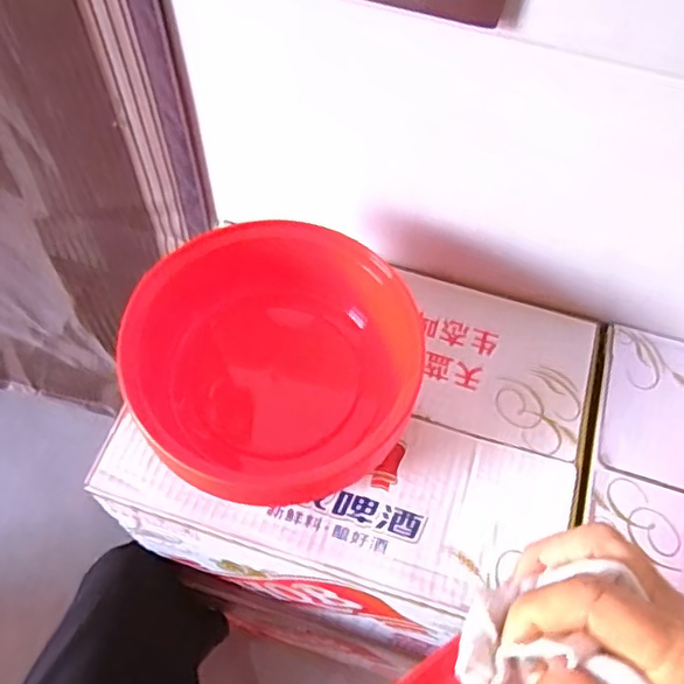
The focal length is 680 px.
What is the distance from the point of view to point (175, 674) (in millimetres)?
630

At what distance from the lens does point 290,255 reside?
43.9 centimetres

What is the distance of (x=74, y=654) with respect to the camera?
1.620ft

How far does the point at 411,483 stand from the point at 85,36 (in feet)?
1.12

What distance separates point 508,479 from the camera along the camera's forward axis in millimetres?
439

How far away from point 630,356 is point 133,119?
378mm

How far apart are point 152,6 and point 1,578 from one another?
0.86 m

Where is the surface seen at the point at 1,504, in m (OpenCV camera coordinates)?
(-0.494, 0.236, 0.990)

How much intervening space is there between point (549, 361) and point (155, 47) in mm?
326

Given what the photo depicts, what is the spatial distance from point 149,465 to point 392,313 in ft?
0.59

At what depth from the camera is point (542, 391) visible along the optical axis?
0.47 meters

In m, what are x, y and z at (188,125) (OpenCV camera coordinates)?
(-0.102, -0.144, 0.453)

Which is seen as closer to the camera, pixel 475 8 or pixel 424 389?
pixel 475 8

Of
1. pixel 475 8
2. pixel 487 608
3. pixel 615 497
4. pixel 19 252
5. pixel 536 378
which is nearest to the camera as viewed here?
pixel 487 608

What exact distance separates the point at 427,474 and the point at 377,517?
4.3cm

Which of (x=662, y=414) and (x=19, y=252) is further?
(x=19, y=252)

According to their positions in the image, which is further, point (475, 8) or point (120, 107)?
point (120, 107)

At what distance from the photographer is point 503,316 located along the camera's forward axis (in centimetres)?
50.3

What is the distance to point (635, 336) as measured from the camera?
489 mm

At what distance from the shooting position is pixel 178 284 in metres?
0.42

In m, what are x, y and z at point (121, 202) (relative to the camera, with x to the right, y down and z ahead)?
(-0.178, -0.113, 0.551)

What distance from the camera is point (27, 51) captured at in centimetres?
44.2

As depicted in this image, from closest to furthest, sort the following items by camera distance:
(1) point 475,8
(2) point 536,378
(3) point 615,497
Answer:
(1) point 475,8
(3) point 615,497
(2) point 536,378
